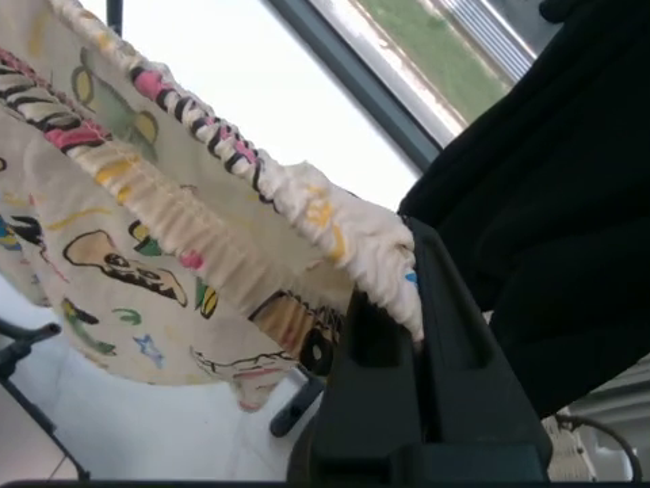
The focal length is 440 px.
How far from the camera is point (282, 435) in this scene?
982 mm

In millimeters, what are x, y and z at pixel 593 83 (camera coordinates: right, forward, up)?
(350, 539, 210)

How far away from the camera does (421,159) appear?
4.956 ft

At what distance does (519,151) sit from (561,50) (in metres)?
0.141

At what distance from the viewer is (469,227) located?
2.259 ft

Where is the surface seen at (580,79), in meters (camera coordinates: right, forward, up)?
(0.334, 0.543, 0.216)

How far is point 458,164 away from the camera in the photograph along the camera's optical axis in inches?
27.46

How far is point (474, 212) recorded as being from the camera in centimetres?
68.1

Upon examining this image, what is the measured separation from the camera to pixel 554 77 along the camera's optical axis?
1.892 feet

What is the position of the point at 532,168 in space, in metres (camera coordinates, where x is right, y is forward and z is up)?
(0.300, 0.606, 0.109)

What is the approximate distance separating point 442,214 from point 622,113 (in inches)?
11.99

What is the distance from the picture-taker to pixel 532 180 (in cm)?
60.1

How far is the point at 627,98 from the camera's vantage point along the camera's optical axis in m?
0.502

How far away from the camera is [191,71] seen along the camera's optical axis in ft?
4.510
